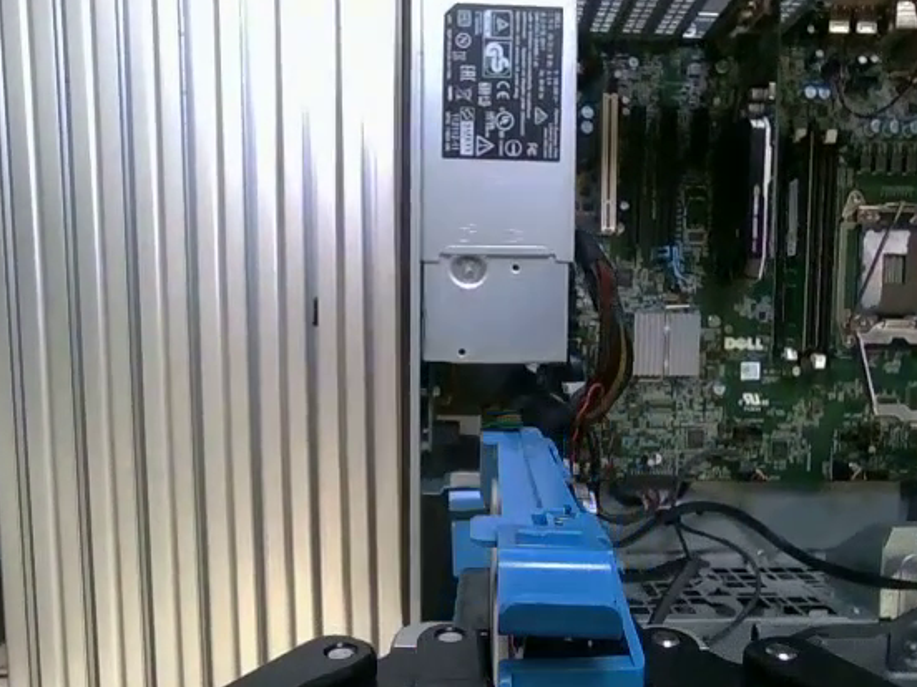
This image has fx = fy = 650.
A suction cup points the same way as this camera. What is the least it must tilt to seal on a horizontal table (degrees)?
1°
